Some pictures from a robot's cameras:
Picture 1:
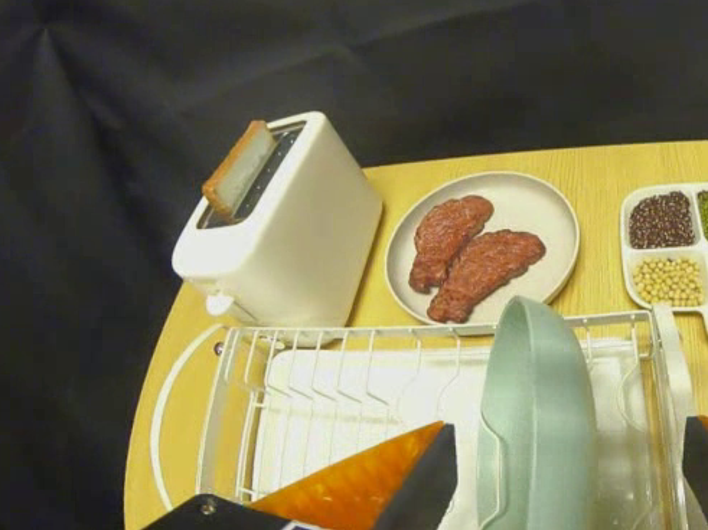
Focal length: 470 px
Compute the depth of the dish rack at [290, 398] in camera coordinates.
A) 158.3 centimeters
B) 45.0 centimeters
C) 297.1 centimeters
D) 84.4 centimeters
B
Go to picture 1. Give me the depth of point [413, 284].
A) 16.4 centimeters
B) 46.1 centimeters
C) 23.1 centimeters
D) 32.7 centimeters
B
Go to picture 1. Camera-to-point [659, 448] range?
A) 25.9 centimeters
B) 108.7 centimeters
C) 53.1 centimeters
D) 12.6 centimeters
A
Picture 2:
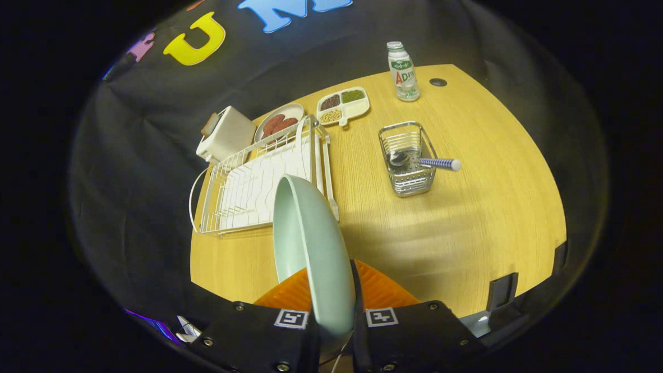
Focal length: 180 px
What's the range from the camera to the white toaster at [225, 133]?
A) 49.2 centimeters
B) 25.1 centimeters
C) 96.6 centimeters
A
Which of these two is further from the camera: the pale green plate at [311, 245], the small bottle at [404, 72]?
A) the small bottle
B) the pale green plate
A
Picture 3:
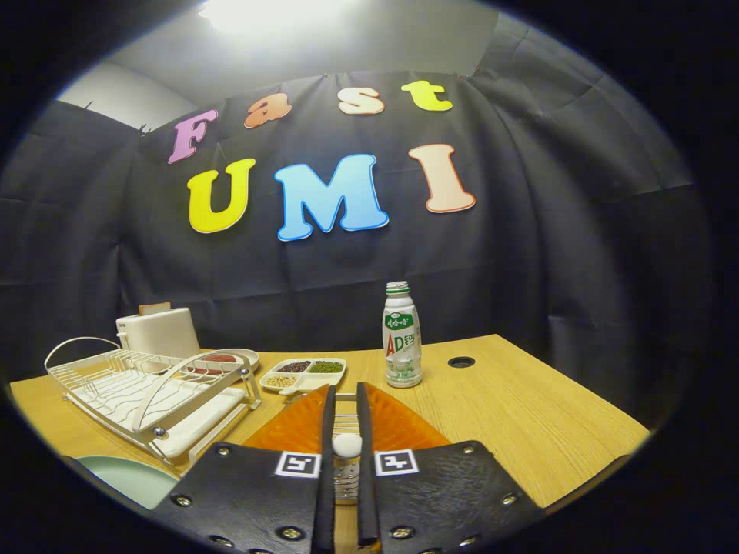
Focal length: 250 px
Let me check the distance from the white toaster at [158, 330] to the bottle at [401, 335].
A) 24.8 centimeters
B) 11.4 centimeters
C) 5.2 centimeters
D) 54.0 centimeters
D
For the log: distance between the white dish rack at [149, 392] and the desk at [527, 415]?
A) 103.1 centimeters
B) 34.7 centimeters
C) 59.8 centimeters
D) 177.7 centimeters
C
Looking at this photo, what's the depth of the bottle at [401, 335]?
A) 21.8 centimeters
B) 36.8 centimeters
B
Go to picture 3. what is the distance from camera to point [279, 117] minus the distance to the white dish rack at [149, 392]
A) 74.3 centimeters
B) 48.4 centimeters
B
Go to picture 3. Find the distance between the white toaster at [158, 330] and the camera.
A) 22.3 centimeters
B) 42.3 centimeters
B
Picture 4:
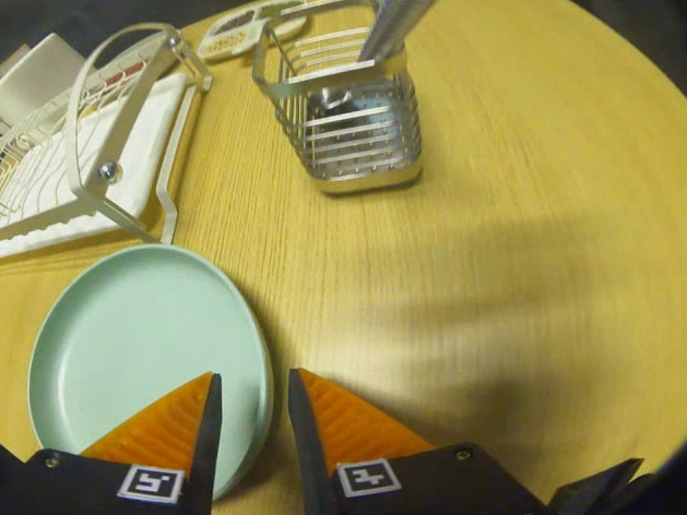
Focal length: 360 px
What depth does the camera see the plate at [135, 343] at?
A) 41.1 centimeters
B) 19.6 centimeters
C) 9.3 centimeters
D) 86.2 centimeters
B
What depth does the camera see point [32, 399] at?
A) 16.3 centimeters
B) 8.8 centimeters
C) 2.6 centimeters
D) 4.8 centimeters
A
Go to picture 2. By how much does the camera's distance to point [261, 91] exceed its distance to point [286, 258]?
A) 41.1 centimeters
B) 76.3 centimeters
A
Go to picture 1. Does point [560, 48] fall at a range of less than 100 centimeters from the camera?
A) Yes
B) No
A
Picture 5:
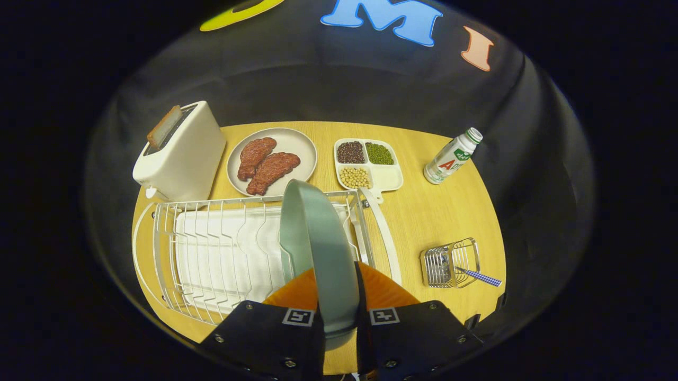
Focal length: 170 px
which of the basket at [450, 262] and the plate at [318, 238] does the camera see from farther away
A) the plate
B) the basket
B
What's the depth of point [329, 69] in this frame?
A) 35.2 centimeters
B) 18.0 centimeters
A
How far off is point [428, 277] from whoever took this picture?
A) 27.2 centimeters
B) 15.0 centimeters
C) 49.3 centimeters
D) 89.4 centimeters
A
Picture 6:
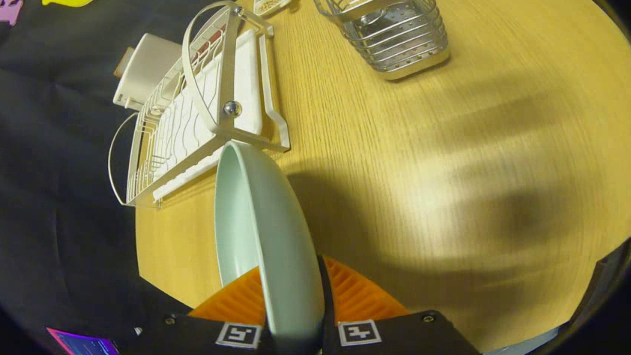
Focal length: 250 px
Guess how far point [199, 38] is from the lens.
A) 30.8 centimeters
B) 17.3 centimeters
A
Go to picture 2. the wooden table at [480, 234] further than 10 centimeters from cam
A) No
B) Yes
B
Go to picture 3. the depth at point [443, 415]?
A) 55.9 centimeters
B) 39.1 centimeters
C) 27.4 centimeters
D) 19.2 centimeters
C
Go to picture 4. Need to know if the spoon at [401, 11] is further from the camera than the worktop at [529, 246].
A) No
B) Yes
A
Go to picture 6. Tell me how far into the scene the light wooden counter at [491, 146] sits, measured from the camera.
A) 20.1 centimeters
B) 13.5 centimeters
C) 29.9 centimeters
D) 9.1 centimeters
B
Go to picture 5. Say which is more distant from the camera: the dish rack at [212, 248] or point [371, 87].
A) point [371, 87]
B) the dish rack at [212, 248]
A
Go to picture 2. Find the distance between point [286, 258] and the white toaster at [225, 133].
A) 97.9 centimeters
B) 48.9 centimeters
B
